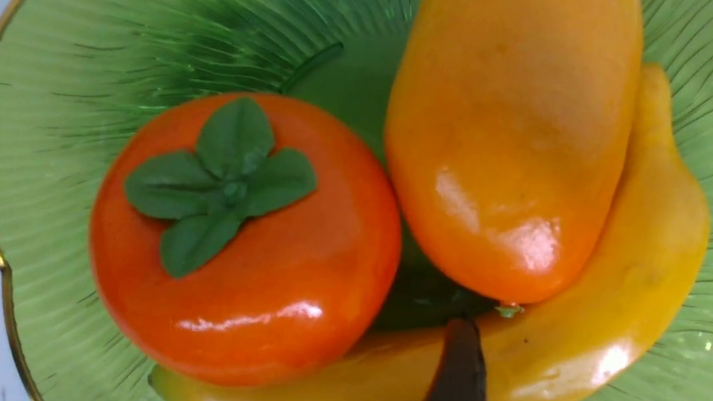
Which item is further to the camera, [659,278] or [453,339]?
[659,278]

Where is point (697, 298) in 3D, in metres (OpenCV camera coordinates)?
(0.105, 0.030, 0.180)

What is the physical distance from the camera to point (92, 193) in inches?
8.47

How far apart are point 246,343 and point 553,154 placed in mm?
88

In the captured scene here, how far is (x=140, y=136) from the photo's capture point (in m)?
0.175

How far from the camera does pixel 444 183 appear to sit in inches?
5.94

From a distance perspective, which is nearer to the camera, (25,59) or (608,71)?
(608,71)

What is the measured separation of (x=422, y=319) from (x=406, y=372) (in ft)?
0.127

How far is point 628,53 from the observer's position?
15.2 cm

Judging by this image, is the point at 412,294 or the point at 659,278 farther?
the point at 412,294

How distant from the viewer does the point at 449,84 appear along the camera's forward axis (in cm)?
15.2

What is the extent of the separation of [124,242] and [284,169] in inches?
1.81

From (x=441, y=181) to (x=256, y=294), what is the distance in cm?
5.3

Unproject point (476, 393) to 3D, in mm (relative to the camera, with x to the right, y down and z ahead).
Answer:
(18, 28, 88)

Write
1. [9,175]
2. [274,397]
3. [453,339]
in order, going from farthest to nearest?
[9,175]
[274,397]
[453,339]

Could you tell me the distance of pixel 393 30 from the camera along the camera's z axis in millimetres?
211

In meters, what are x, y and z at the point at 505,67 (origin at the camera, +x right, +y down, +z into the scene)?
(0.036, -0.033, 0.148)

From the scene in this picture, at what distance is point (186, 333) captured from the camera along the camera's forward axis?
0.151 m

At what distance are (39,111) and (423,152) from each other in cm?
12.9

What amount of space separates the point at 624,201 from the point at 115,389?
0.571ft

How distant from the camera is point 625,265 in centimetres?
16.1

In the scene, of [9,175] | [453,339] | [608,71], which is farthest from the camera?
[9,175]

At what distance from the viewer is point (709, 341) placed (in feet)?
0.572
